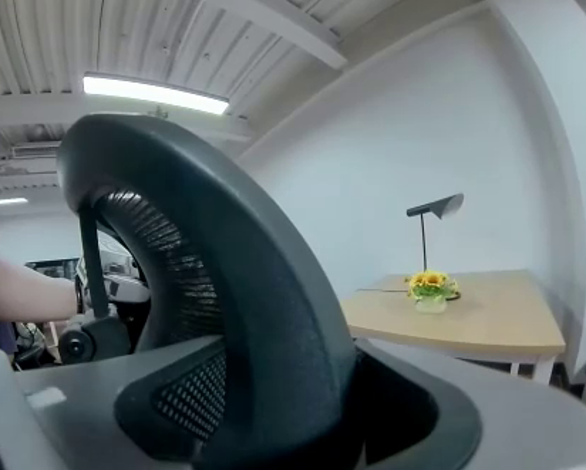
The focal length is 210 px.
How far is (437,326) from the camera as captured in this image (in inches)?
23.74

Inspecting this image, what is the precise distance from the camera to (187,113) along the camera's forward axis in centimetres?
222.4

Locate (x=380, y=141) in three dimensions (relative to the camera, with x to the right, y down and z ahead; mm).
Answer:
(703, -754, 1587)

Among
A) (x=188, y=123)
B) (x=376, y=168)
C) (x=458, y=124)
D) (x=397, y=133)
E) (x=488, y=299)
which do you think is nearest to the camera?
(x=488, y=299)

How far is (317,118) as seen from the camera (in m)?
2.03

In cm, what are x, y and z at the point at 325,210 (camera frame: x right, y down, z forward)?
(31.4, -24.5, 208.8)

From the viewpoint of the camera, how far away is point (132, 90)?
3.824 ft

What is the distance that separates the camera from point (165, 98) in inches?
53.50

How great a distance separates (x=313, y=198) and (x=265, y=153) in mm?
1065

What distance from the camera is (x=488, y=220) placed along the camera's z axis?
1.07 m

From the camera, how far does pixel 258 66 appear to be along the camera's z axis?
183.1cm

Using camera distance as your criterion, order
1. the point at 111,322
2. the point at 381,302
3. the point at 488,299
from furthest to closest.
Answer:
the point at 381,302
the point at 488,299
the point at 111,322

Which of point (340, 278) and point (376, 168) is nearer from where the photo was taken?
point (376, 168)

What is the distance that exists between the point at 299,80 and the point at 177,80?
1279 millimetres

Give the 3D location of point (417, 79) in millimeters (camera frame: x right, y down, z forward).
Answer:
(928, -1176, 1272)

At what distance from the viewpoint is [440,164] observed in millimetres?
1277

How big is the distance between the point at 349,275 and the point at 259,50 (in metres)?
2.27

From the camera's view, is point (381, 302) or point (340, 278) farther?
point (340, 278)

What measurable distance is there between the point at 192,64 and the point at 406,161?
6.919 ft

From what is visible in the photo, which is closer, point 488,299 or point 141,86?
point 488,299

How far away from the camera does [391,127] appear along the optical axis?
1496mm

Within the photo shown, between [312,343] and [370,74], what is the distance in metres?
2.14

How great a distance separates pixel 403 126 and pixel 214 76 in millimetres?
1880
